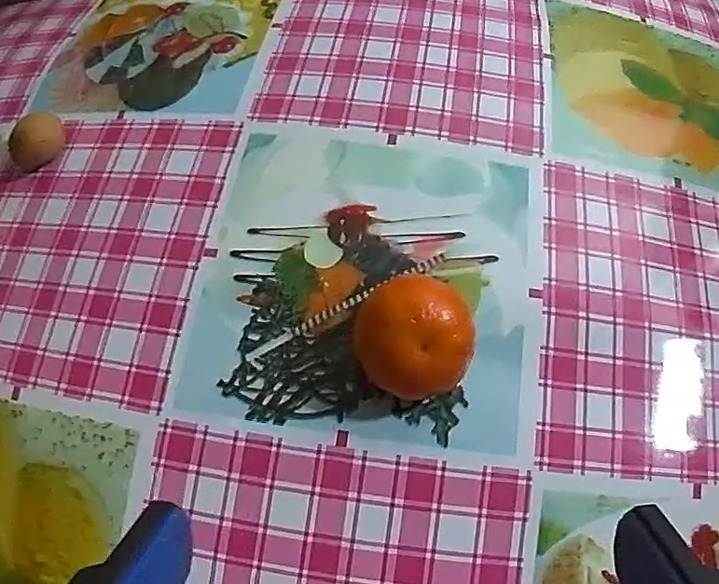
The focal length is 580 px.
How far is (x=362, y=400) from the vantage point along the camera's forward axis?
18.3cm

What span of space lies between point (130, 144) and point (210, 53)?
0.198ft

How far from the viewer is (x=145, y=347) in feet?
0.629

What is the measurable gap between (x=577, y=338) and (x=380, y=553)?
0.099 meters

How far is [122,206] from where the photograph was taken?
21.7cm

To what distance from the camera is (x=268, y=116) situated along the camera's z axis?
0.233m

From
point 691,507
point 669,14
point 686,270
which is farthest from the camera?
point 669,14

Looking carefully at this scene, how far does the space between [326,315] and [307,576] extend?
0.285ft

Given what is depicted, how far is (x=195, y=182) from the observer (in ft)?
0.724

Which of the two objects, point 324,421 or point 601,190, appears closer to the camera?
point 324,421

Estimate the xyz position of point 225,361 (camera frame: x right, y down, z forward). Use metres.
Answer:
(-0.046, 0.023, 0.189)

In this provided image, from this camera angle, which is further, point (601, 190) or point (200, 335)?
point (601, 190)

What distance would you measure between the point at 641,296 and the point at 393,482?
11.4 cm

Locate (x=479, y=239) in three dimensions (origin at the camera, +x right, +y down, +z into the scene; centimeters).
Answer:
(4.4, -1.9, 20.7)

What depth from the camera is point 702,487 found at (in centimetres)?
16.4

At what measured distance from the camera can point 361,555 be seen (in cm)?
16.1

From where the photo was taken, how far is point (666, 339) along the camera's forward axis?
0.188 metres

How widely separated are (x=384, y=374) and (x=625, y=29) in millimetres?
234

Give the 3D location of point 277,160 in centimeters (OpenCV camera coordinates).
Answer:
(-3.3, -5.3, 22.3)

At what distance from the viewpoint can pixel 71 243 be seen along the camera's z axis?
0.211 m

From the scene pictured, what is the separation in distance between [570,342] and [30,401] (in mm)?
196

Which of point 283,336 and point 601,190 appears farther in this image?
point 601,190

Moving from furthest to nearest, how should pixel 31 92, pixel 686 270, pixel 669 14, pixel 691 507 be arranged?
pixel 669 14
pixel 31 92
pixel 686 270
pixel 691 507
